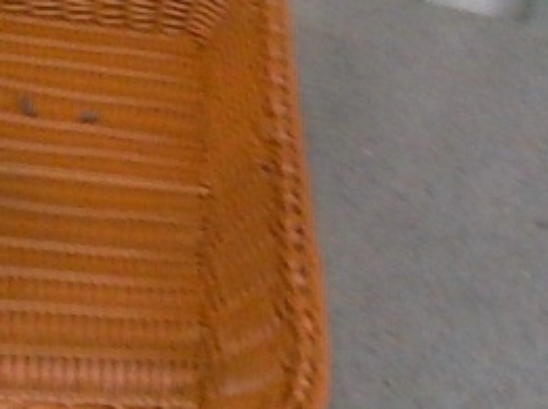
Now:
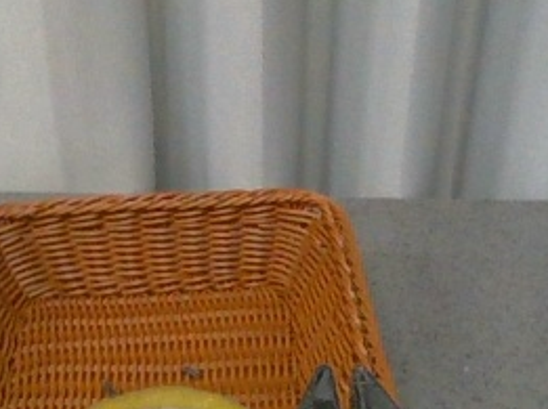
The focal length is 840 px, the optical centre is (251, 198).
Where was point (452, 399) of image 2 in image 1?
[348, 176]
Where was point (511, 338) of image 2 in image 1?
[413, 131]
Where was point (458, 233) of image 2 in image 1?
[381, 25]
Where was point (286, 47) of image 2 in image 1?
out of view
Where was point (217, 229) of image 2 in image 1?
out of view
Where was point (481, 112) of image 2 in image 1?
out of view
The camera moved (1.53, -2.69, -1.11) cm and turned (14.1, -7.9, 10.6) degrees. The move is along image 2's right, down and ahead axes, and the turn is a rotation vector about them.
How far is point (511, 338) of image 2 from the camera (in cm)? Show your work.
Match in image 1: (413, 131)
Lens distortion: small
With the camera's turn undone = (413, 131) rotated by (-14.1, 7.9, -10.6) degrees = (542, 298)
Shift in y = 298 - 338 = -40 px
Pixels from centre = 298 - 198 = 100 px
Depth = (focal length * move down - pixels from centre * move ahead) / shift = (840 * (-2.69) - 100 * (-1.11)) / (-40) = (-2259.6 - (-111)) / (-40) = -2148.6 / (-40) = 53.7 cm
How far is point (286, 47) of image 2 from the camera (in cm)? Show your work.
Match in image 1: out of view, so can't triangulate
Depth by eye ~ 63.9 cm
